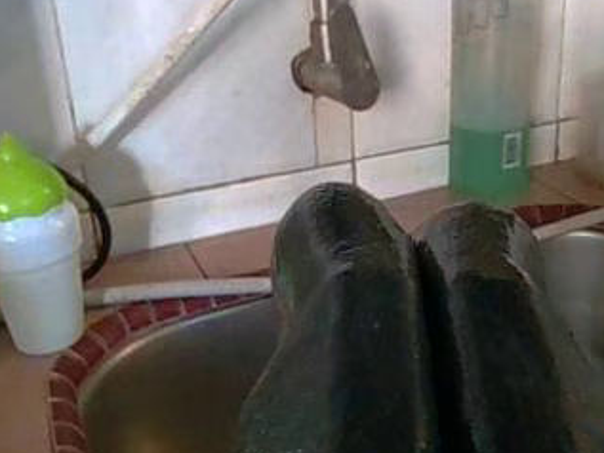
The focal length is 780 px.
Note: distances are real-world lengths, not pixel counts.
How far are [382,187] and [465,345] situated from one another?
52.9 centimetres

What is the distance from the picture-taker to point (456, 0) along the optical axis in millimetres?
536

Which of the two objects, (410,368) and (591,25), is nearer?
(410,368)

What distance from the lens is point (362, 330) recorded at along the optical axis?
0.217 feet

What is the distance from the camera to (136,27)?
48.3cm

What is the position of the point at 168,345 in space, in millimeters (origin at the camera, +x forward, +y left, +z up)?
(447, 76, -68)

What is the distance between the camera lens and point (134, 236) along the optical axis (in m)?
0.53

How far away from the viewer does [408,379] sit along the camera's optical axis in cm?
6.2

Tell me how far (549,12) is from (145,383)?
421 millimetres

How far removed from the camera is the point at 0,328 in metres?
0.45

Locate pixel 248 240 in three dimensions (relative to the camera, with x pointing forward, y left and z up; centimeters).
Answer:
(53.9, 3.7, -1.0)

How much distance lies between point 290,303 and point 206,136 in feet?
1.48

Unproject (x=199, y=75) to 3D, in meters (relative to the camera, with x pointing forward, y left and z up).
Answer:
(0.507, 0.067, 0.099)

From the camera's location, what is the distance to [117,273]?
0.50 metres

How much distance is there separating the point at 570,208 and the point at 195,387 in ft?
1.01

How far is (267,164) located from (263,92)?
0.05m

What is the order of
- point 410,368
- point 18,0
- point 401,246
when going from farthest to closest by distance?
point 18,0, point 401,246, point 410,368

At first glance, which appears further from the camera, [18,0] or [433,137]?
[433,137]

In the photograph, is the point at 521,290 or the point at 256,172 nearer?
the point at 521,290

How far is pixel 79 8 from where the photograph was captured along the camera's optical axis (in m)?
0.47

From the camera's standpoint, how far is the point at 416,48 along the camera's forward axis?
56.8 cm

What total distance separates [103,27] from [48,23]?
0.03 metres

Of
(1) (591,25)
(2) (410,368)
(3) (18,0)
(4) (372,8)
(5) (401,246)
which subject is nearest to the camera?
(2) (410,368)
